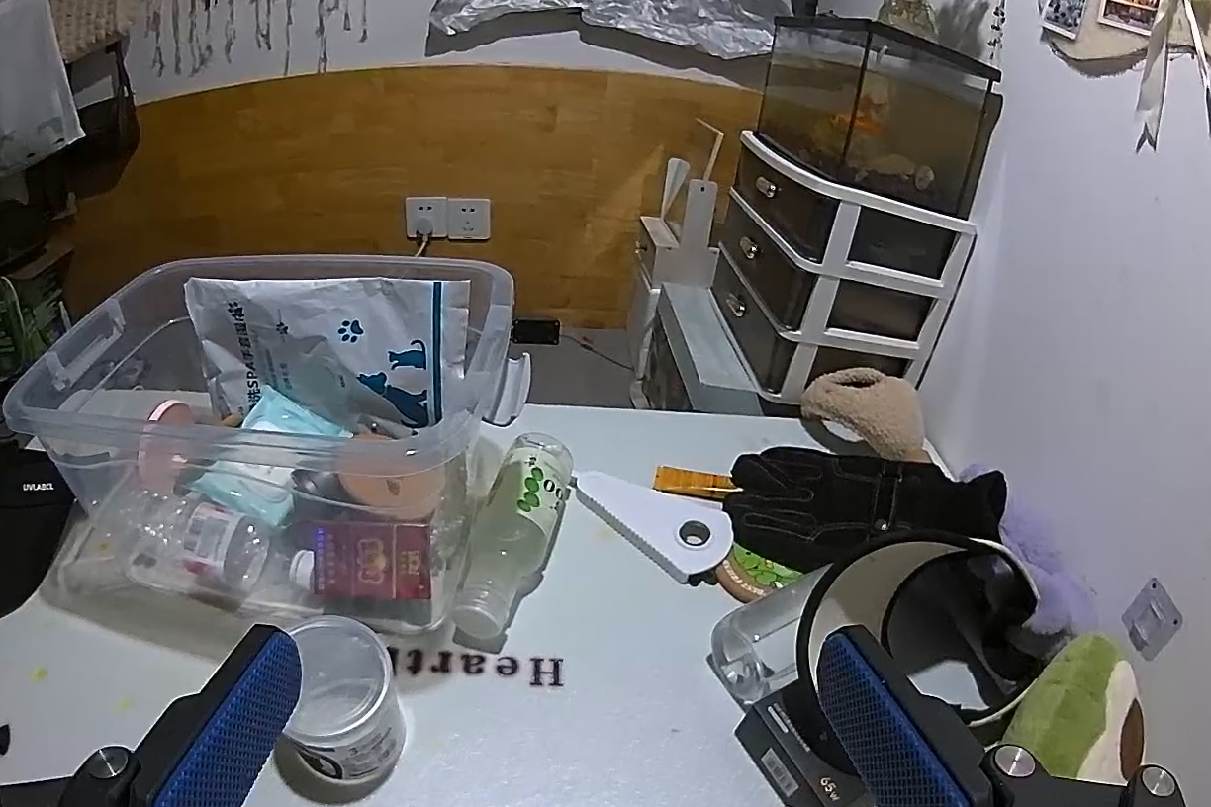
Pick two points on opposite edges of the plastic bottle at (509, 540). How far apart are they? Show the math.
Real span ~ 6.2 cm
Edge pixels: (473, 527), (545, 554)
Span in the image = sqrt((545 - 473)**2 + (554 - 527)**2) = 77 px
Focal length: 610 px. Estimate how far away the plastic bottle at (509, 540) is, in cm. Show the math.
Depth = focal length * real span / span in the image = 610 * 6.2 / 77 = 49.1 cm
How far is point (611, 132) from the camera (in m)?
1.039
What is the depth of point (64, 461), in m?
0.353
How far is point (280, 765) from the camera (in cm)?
35.8
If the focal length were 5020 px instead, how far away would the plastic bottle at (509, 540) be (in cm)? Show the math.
Depth = focal length * real span / span in the image = 5020 * 6.2 / 77 = 404.2 cm
